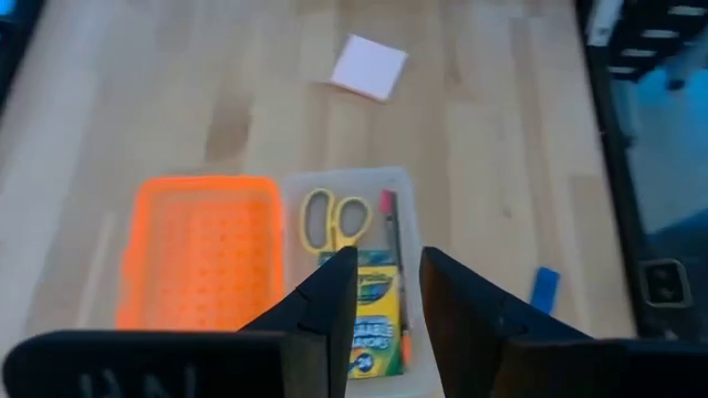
The distance from the fingertips to the orange lid is 0.301m.
The forward distance from the fingertips along the gripper's pointing direction to the yellow-green crayon box @ [377, 354] is 0.153m.
Counting only the direction the gripper points, the yellow-handled scissors are ahead of the jaw tips by 0.240m.
The side-to-side move that centers the gripper on the yellow-handled scissors is 0.036m left.
